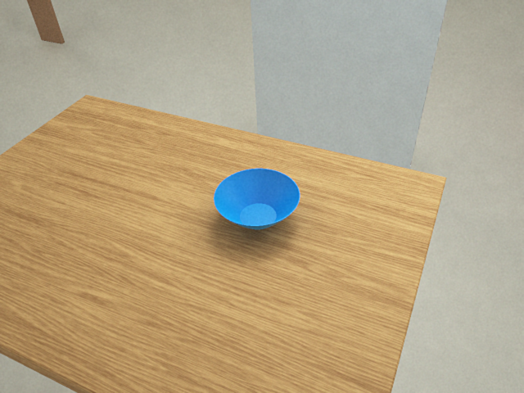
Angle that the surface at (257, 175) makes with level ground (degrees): 54 deg
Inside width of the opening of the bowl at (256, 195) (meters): 0.13 metres
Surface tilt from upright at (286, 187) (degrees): 37 deg
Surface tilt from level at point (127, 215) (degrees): 0 deg
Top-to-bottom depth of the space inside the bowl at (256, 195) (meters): 0.04 metres
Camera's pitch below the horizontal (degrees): 42 deg
